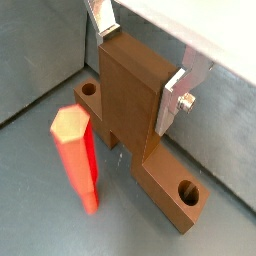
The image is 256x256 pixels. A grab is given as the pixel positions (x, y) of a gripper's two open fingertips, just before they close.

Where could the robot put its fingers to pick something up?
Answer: [[48, 173], [109, 146]]

